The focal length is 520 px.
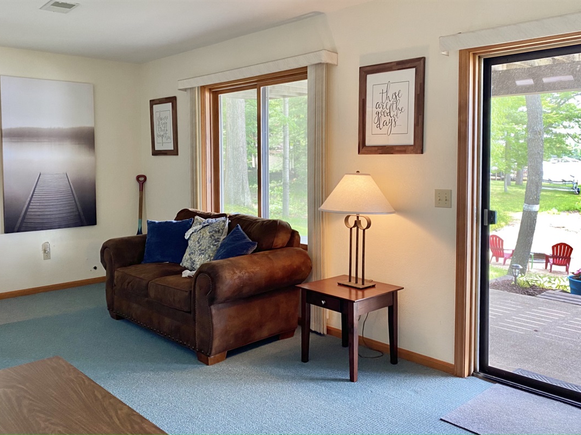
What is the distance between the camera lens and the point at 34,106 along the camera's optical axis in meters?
5.20

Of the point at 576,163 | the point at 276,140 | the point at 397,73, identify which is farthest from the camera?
the point at 276,140

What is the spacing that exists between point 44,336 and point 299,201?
2.28 metres

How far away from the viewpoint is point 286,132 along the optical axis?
175 inches

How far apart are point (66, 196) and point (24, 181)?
46 cm

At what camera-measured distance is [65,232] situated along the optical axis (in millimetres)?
5520

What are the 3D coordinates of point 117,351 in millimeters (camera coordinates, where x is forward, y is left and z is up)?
(3643, 1226, -950)

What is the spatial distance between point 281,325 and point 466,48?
2.22m

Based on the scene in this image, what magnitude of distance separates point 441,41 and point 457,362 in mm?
1987

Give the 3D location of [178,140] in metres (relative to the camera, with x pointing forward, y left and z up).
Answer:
(5.53, 1.20, 0.83)

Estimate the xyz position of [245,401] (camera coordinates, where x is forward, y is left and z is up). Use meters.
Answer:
(2.88, 0.25, -1.02)

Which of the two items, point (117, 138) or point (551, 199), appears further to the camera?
point (117, 138)

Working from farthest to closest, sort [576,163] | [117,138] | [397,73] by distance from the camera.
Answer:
[117,138], [397,73], [576,163]

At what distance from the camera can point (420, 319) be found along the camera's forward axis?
3475mm

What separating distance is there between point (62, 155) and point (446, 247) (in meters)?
4.09

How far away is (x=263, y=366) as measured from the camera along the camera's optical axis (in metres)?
3.38

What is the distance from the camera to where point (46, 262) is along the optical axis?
5407 mm

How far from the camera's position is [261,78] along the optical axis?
14.7 ft

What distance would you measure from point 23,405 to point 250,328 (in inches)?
74.1

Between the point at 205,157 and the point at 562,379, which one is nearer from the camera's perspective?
the point at 562,379

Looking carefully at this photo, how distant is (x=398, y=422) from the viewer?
8.73 ft

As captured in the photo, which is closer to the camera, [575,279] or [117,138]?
[575,279]

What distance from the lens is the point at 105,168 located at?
5807 millimetres
